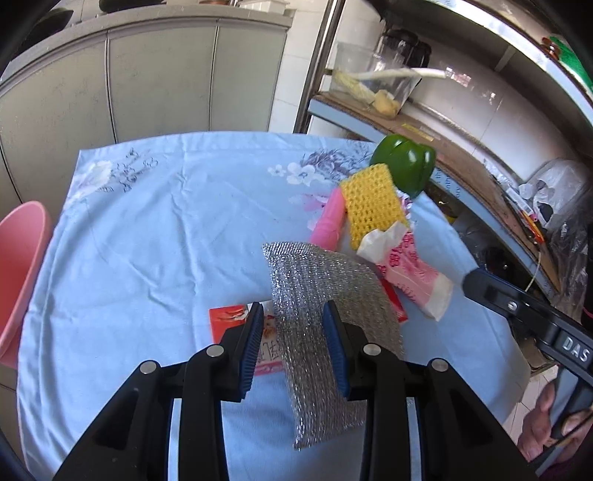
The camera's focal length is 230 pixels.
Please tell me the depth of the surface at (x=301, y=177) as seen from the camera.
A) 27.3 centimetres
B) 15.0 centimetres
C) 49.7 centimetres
A

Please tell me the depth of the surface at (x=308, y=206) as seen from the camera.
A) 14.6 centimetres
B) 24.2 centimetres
B

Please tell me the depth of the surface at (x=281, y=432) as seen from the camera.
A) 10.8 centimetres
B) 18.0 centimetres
A

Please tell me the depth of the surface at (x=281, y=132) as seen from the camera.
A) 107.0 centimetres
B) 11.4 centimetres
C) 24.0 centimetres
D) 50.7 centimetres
A

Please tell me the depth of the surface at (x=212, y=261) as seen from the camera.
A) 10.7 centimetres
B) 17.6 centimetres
B

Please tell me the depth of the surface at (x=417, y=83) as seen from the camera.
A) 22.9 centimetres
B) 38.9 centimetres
B

